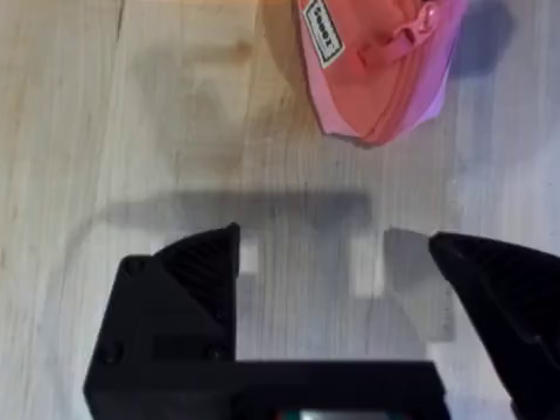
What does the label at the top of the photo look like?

It is a small white patch with a dark border and dark lettering.

What's the camera's distance to the bag @ (377, 64)? Tell me briefly.

The camera is 22.2 centimetres from the bag @ (377, 64).

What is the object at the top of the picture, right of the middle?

A pink and coral zippered pouch

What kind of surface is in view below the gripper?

A light wooden surface

What is the distance between the camera and the spot at pixel (366, 35)? Tell me briefly.

It's about 22.1 centimetres away.

What is the direct line distance between the spot at pixel (159, 380) and the spot at pixel (365, 385)? Tell me briefly.

Looks like 5.4 centimetres.

